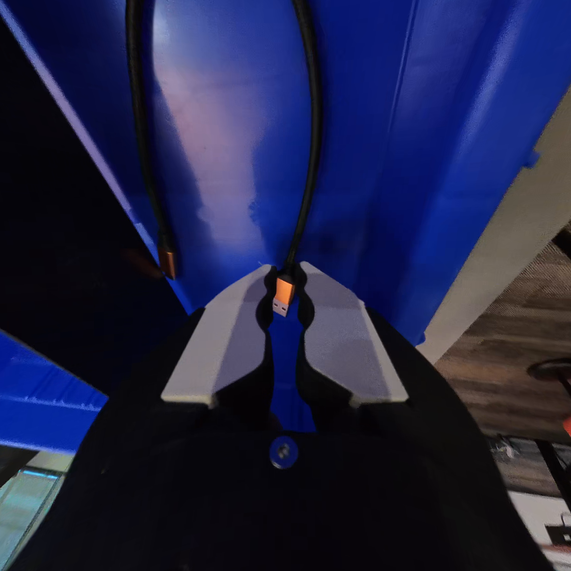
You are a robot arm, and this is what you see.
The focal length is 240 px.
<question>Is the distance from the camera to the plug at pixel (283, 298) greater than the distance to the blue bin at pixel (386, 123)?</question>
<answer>Yes</answer>
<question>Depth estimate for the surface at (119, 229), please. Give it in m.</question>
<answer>0.128 m</answer>
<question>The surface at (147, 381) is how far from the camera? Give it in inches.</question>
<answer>2.6 in</answer>
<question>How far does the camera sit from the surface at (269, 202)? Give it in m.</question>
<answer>0.118 m</answer>
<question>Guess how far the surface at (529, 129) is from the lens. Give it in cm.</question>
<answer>5.4 cm</answer>
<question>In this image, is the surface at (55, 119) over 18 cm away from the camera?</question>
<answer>No</answer>
